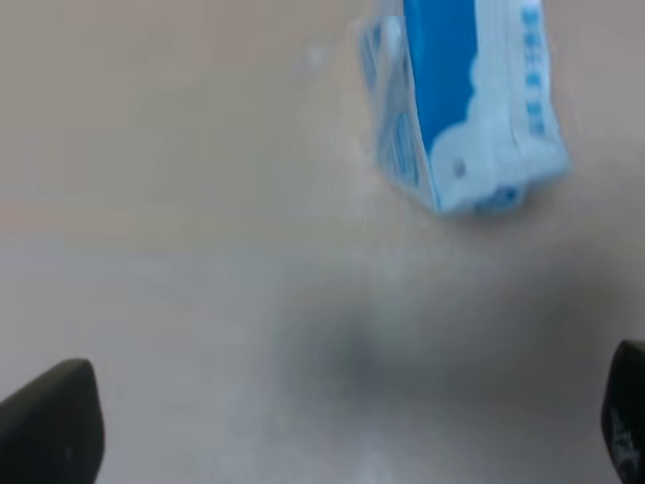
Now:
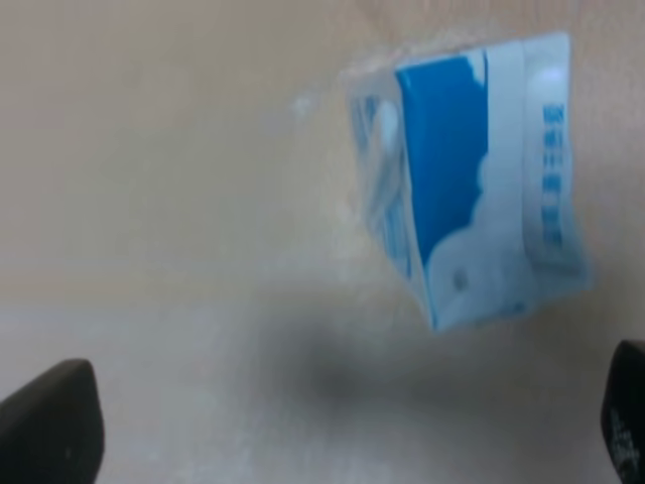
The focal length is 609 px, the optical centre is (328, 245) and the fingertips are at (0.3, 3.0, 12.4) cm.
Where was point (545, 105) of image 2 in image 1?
[523, 9]
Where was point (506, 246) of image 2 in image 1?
[496, 134]
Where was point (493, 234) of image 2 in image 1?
[485, 124]
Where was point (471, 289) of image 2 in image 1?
[469, 175]
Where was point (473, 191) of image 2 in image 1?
[467, 90]
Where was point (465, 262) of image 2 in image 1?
[463, 152]
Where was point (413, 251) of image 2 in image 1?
[419, 153]
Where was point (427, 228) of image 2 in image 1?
[430, 121]
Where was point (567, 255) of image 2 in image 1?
[549, 141]
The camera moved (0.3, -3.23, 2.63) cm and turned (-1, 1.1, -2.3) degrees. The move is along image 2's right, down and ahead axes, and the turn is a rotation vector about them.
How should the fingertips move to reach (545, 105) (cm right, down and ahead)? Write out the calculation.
Same point in image 1: (523, 9)
Lens distortion: small
Without the rotation = (523, 9) rotated by (1, -1.1, 2.3) degrees = (521, 6)
Parallax in y = 6 - 105 = -99 px
Pixels from centre = 6 - 245 = -239 px
Depth = (focal length * move down - pixels from centre * move ahead) / parallax = (609 * (-3.23) - (-239) * 2.63) / (-99) = (-1967.07 - (-628.57)) / (-99) = -1338.5 / (-99) = 13.5 cm
Right of the camera = (x - centre x) * depth / focal length = (545 - 328) * 13.5 / 609 = 4.8 cm
Down from the camera = (y - centre y) * depth / focal length = (105 - 245) * 13.5 / 609 = -3.1 cm
From the fingertips = (right, down, depth) - fingertips = (4.8, -3.1, 13.5) - (0.3, 3.0, 12.4) = (4.5, -6.1, 1.1) cm
If I closed now, would that point be between the fingertips? no
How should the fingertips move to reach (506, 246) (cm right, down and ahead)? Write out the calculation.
Same point in image 1: (496, 134)
Lens distortion: small
Without the rotation = (496, 134) rotated by (1, -1.1, 2.3) degrees = (489, 130)
Parallax in y = 130 - 246 = -116 px
Pixels from centre = 130 - 245 = -115 px
Depth = (focal length * move down - pixels from centre * move ahead) / parallax = (609 * (-3.23) - (-115) * 2.63) / (-116) = (-1967.07 - (-302.45)) / (-116) = -1664.62 / (-116) = 14.4 cm
Right of the camera = (x - centre x) * depth / focal length = (506 - 328) * 14.4 / 609 = 4.2 cm
Down from the camera = (y - centre y) * depth / focal length = (246 - 245) * 14.4 / 609 = 0.0 cm
From the fingertips = (right, down, depth) - fingertips = (4.2, 0.0, 14.4) - (0.3, 3.0, 12.4) = (3.9, -3.0, 2.0) cm
If I closed now, would that point be between the fingertips? no
